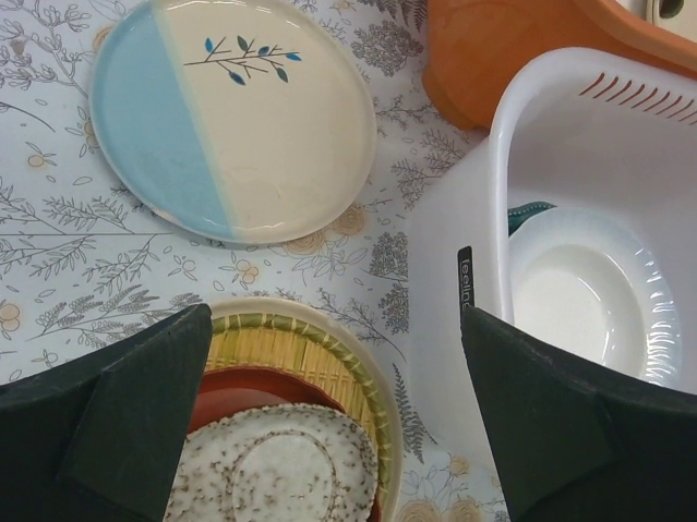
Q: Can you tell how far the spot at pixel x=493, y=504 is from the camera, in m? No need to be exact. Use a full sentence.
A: The spot at pixel x=493, y=504 is at a depth of 0.34 m.
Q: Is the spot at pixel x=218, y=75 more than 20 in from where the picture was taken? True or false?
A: false
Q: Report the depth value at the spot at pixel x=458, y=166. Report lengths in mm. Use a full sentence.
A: The spot at pixel x=458, y=166 sits 285 mm from the camera.
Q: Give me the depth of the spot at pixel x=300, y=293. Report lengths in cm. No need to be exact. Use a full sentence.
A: The spot at pixel x=300, y=293 has a depth from the camera of 32 cm.
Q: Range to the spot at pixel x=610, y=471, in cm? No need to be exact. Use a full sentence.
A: Looking through the camera, the spot at pixel x=610, y=471 is about 7 cm away.
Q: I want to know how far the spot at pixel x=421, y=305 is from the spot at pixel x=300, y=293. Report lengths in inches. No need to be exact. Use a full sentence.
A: distance from the spot at pixel x=421, y=305 to the spot at pixel x=300, y=293 is roughly 3 in
